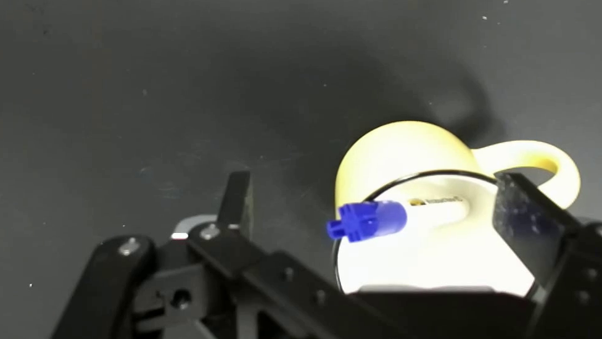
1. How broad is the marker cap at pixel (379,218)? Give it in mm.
Roughly 14 millimeters
